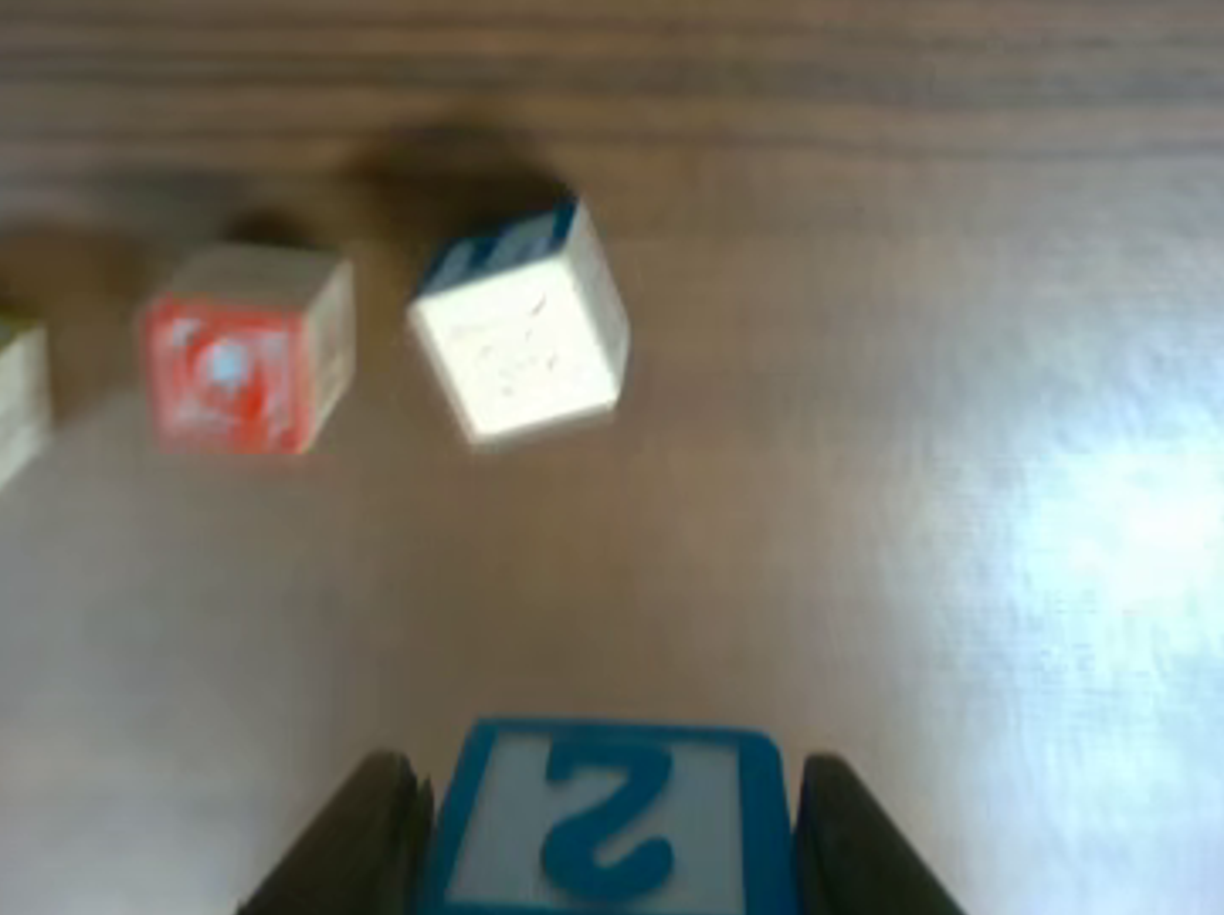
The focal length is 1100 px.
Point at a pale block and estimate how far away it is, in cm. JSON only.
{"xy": [520, 323], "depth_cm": 19.9}
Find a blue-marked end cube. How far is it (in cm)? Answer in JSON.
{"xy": [520, 242], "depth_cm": 20.5}
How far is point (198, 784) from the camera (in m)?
0.301
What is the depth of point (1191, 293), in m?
0.213
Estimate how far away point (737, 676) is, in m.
0.268
